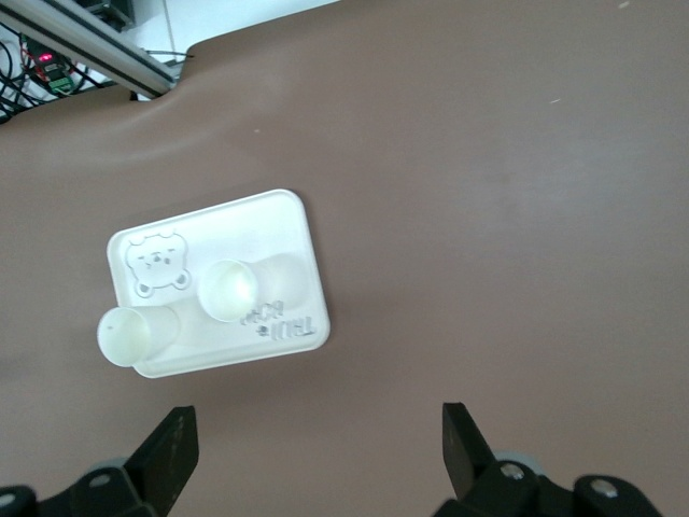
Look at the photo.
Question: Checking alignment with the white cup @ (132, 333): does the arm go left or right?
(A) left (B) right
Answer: (A)

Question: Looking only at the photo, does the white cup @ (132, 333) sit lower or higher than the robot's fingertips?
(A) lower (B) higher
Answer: (B)

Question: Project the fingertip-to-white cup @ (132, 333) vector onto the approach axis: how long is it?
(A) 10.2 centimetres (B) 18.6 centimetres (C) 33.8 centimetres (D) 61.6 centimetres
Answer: (C)

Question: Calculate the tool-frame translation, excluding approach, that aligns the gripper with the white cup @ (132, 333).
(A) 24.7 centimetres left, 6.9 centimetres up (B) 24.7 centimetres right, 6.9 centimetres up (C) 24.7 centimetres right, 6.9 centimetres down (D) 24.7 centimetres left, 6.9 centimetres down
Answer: (D)

